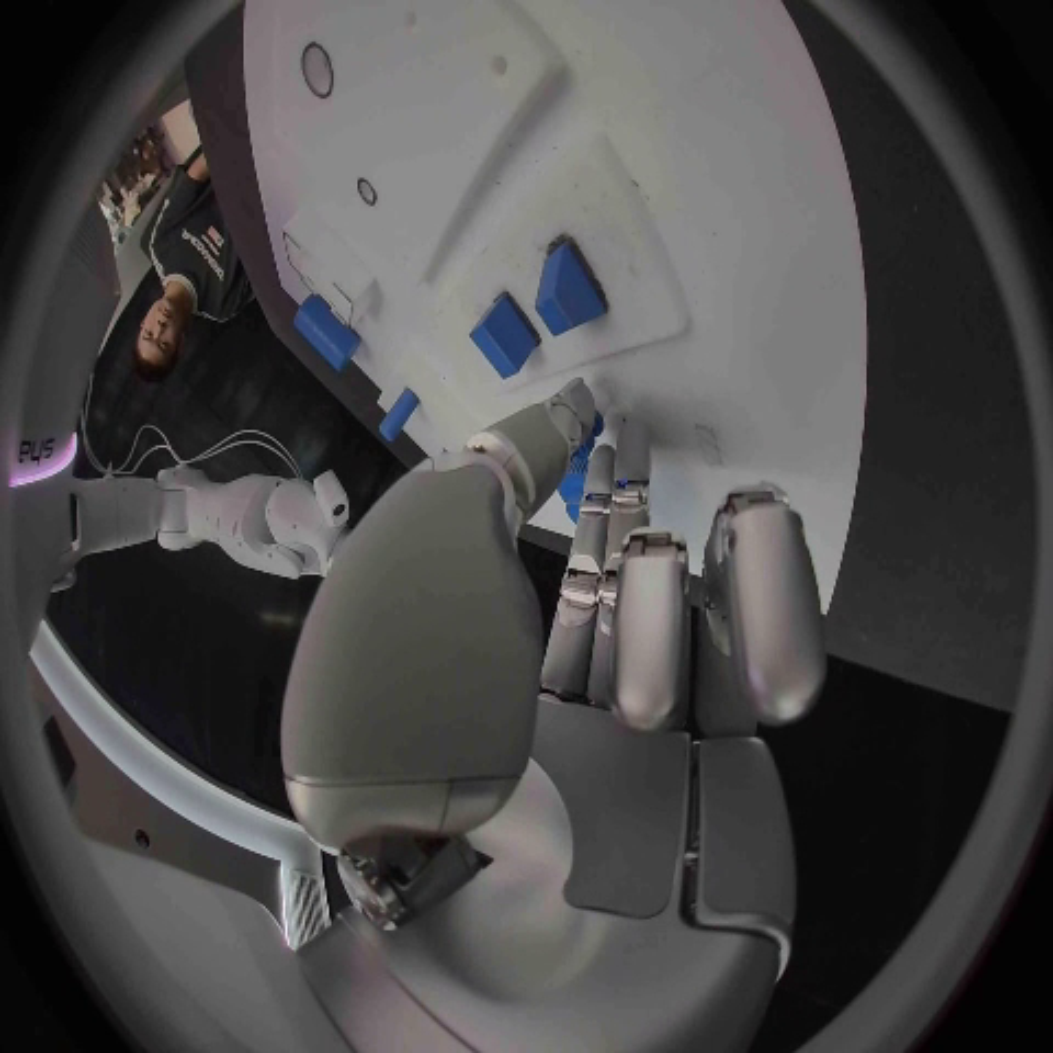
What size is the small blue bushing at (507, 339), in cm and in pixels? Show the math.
Actual span ≈ 2.1 cm
Edge pixels: (487, 312), (523, 361)
Span in pixels = sqrt((523 - 487)^2 + (361 - 312)^2) = 61 px
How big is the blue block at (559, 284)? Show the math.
Actual span ≈ 1.9 cm
Edge pixels: (546, 260), (582, 323)
Span in pixels = sqrt((582 - 546)^2 + (323 - 260)^2) = 73 px
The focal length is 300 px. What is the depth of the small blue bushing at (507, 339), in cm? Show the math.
Depth = focal length * actual span / span in pixels = 300 * 2.1 / 61 = 10.3 cm
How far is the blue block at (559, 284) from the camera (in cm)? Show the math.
Depth = focal length * actual span / span in pixels = 300 * 1.9 / 73 = 7.8 cm
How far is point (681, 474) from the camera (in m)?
0.134
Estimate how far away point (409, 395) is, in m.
0.223
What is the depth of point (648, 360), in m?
0.098
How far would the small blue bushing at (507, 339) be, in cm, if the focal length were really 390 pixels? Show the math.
Depth = focal length * actual span / span in pixels = 390 * 2.1 / 61 = 13.4 cm
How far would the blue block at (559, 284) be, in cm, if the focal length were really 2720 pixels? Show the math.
Depth = focal length * actual span / span in pixels = 2720 * 1.9 / 73 = 70.8 cm
